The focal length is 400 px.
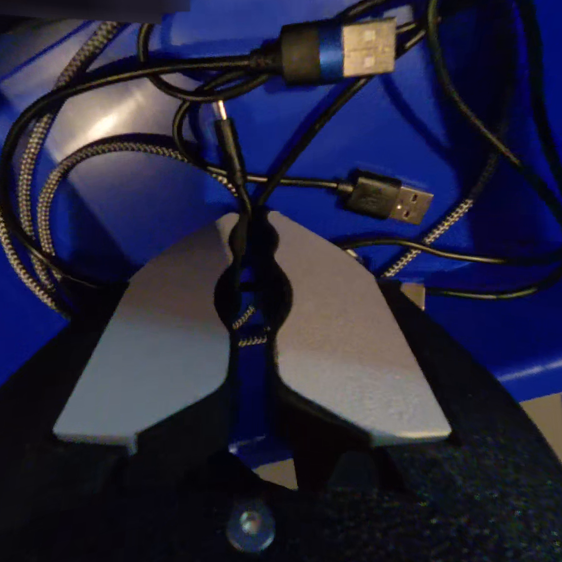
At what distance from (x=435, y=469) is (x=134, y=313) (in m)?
0.063

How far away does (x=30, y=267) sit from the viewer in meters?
0.148

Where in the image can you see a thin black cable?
(239, 188)

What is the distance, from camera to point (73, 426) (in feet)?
0.211

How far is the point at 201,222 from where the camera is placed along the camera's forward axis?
0.483ft

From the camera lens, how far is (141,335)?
81mm

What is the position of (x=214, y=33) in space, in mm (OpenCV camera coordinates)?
(-20, -73, 112)

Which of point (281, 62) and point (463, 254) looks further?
point (463, 254)

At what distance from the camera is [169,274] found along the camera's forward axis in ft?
0.320

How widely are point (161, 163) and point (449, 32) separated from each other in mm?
97

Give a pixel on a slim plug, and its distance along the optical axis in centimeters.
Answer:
[225, 132], 11.7 centimeters

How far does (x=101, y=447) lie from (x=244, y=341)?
0.108m

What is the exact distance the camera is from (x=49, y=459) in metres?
0.060

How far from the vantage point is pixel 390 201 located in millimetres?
133

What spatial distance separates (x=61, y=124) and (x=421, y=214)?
0.124 meters

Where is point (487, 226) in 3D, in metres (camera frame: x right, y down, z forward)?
(0.073, -0.020, 0.148)

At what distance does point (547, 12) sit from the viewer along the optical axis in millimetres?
98

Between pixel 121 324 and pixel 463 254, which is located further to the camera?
pixel 463 254

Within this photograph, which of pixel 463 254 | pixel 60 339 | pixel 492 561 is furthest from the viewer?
pixel 463 254
